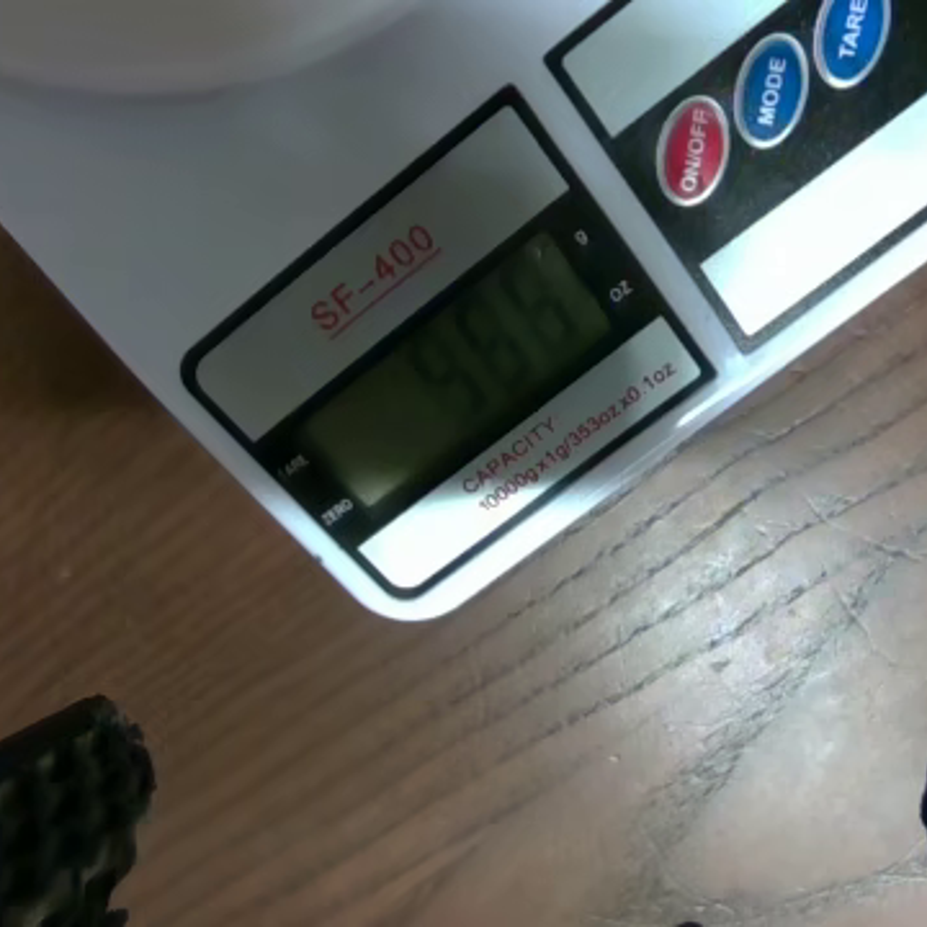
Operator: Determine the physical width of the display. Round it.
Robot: about 2 cm
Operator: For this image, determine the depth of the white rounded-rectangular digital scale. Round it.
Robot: about 13 cm
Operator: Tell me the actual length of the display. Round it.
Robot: about 5 cm
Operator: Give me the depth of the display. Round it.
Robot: about 14 cm
